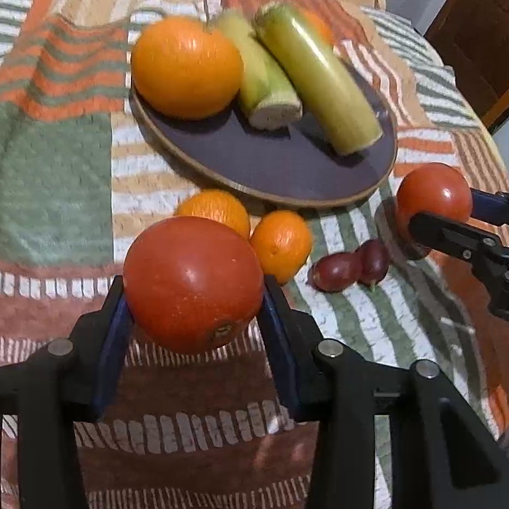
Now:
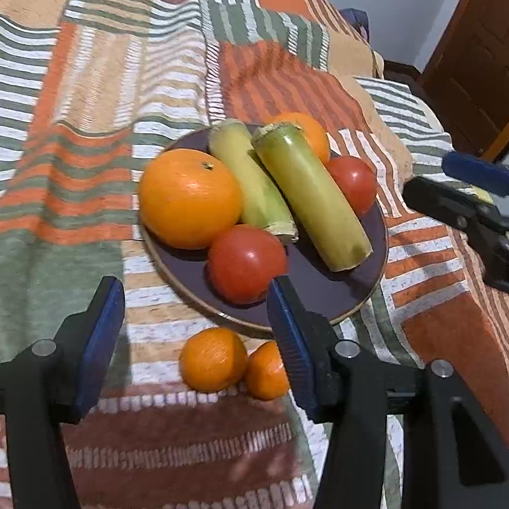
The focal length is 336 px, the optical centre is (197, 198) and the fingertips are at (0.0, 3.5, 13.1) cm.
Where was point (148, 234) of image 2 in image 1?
[140, 102]
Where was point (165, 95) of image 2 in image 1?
out of view
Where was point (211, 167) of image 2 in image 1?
[211, 33]
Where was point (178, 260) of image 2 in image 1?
[171, 128]
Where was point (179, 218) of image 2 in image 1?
[175, 73]
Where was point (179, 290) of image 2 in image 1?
[172, 153]
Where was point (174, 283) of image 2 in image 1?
[167, 146]
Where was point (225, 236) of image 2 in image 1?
[223, 108]
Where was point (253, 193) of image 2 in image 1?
[254, 66]
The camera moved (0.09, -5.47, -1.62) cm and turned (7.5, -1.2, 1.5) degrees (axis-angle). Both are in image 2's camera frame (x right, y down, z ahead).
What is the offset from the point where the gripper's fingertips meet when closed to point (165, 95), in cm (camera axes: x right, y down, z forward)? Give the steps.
Same point in image 1: out of view, so can't triangulate
Estimated depth ≈ 30.8 cm
Right of the camera ≈ -3.1 cm
Down from the camera ≈ -9.8 cm
Offset = (right, down, depth) - fingertips = (-3.1, -9.8, 30.8) - (0.0, 3.5, 13.1) = (-3.1, -13.3, 17.7) cm
Is that point where the fingertips would close? no
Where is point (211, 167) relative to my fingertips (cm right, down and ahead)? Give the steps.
Same point in image 1: (211, 33)
Lens distortion: too large to triangulate
Estimated depth ≈ 20.8 cm
Right of the camera = (x - centre x) × depth / focal length = (211 - 197) × 20.8 / 336 = 0.9 cm
Down from the camera = (y - centre y) × depth / focal length = (167 - 198) × 20.8 / 336 = -1.9 cm
Offset = (right, down, depth) - fingertips = (0.9, -1.9, 20.8) - (0.0, 3.5, 13.1) = (0.9, -5.4, 7.7) cm
Is that point where the fingertips would close? no
